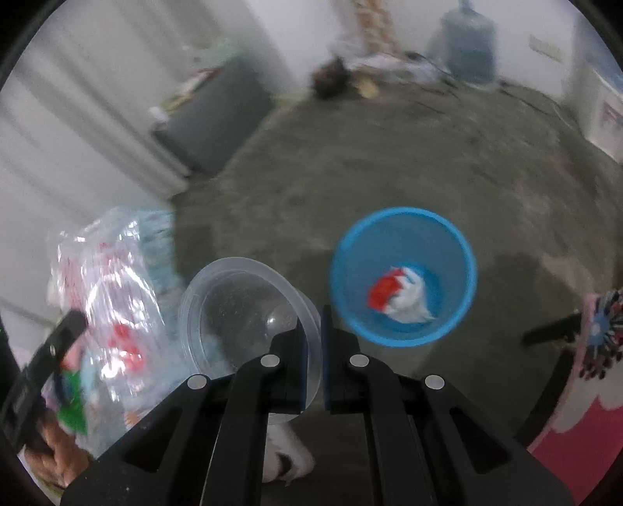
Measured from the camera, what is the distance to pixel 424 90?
0.783 metres

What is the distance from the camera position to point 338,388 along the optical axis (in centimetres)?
6.6

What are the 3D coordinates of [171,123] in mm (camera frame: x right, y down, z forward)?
(-641, -578, 780)

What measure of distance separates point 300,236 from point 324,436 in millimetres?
599

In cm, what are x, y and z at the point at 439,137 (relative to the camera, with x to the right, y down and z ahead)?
(41.7, -40.9, 68.1)

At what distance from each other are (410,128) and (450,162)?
0.221 meters

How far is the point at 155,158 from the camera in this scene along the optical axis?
3.131ft

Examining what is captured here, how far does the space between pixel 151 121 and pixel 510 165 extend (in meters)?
1.601

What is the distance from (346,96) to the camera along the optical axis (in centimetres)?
97.2

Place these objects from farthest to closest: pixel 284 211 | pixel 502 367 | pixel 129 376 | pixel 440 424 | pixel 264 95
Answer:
pixel 264 95 > pixel 284 211 > pixel 502 367 > pixel 129 376 > pixel 440 424

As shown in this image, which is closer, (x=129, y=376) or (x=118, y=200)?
(x=129, y=376)

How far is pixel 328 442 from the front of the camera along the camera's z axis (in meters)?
0.456

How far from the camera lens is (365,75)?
0.931m

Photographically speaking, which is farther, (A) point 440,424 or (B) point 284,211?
(B) point 284,211

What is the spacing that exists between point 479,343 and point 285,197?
2.597 ft

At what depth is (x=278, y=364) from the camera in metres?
0.073

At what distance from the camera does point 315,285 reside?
2.290 ft

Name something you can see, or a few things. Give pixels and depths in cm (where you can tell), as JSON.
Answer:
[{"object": "blue bin", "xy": [403, 276]}, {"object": "floor", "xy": [370, 164], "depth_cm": 76.5}, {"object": "round container", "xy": [249, 323]}, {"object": "clear plastic bag", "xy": [113, 311]}]
